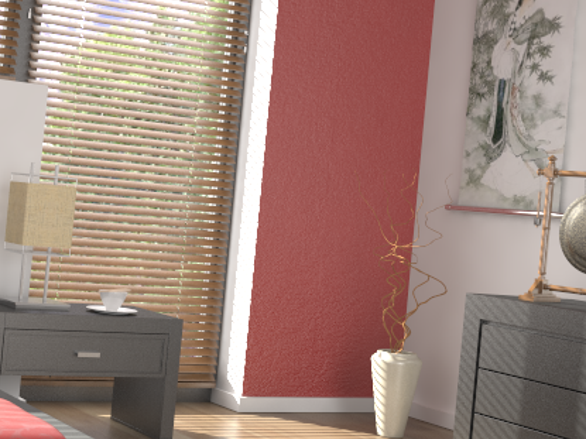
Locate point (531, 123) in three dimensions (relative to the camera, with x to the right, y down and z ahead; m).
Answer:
(0.92, -0.37, 4.96)

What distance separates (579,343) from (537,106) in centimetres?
128

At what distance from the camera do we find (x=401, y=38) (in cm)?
544

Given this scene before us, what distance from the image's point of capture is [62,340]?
407cm

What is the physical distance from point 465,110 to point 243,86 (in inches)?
36.6

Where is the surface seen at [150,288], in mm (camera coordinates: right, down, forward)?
(-578, 280, 5049)

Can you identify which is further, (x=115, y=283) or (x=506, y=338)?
(x=115, y=283)

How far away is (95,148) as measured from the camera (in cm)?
493

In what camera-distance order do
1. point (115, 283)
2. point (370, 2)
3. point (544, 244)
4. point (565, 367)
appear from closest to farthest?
point (565, 367) < point (544, 244) < point (115, 283) < point (370, 2)

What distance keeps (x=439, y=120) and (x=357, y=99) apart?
1.25ft

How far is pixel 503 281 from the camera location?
5.05 metres

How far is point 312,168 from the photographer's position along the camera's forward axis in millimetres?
5222

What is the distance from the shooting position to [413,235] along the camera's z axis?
553cm

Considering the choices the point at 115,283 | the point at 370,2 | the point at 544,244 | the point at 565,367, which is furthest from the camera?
the point at 370,2

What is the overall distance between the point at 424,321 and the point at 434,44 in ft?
3.93

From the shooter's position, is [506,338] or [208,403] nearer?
[506,338]

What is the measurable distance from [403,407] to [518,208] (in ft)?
2.94

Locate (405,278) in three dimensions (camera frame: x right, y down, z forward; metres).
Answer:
(0.49, 0.26, 5.52)

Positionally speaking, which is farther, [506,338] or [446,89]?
[446,89]

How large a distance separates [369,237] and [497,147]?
68 centimetres

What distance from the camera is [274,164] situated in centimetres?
512

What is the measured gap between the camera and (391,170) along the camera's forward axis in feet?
17.9

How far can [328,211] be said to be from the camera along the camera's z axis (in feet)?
17.3
